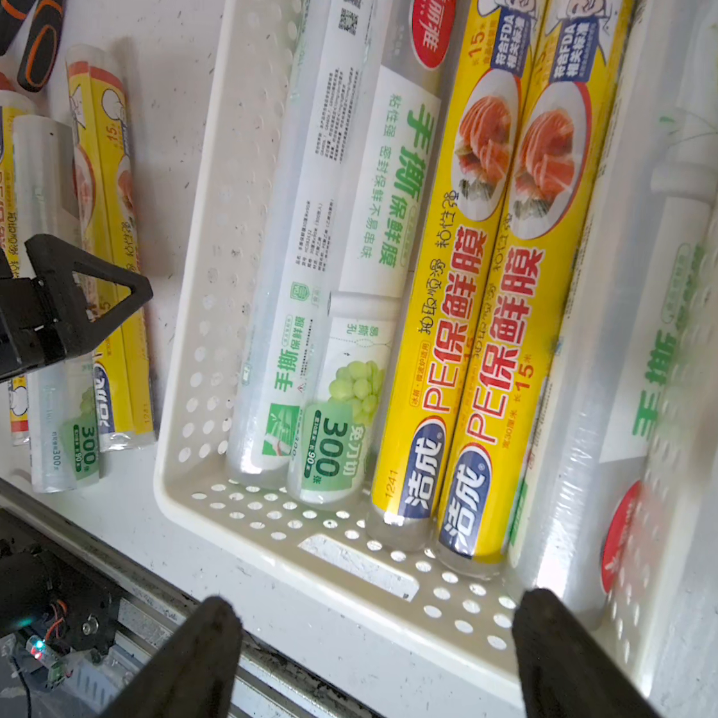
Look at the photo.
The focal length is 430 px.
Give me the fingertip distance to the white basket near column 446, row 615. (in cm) about 12.5 centimetres
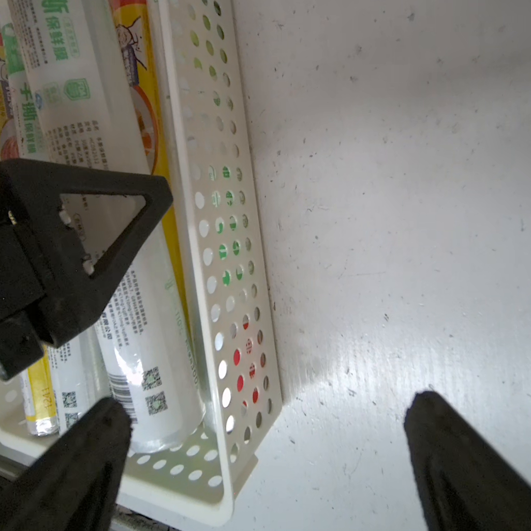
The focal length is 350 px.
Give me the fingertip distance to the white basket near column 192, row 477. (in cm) about 15.1 centimetres
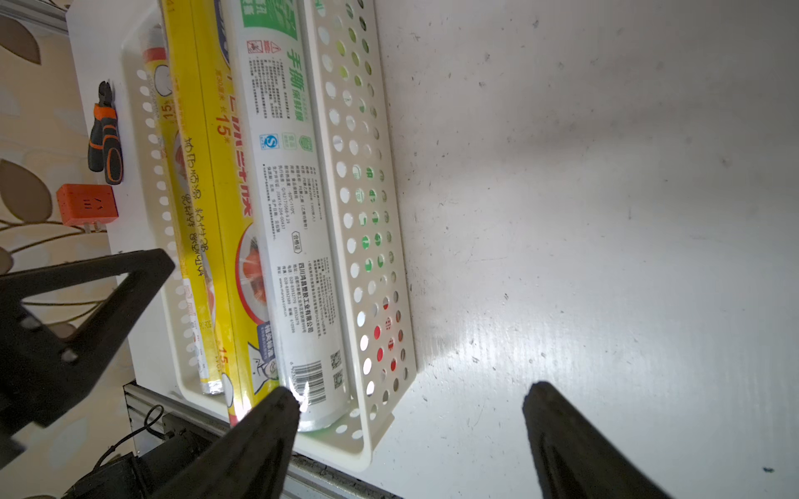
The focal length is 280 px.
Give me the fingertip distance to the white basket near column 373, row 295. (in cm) about 9.9 centimetres
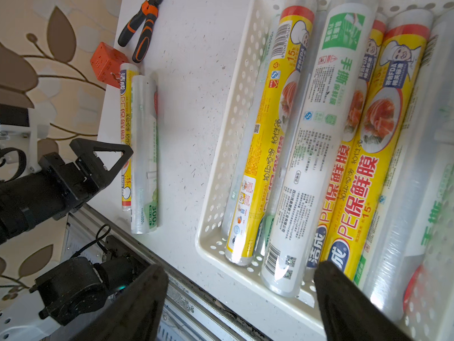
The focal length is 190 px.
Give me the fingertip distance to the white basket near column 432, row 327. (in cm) about 19.5 centimetres
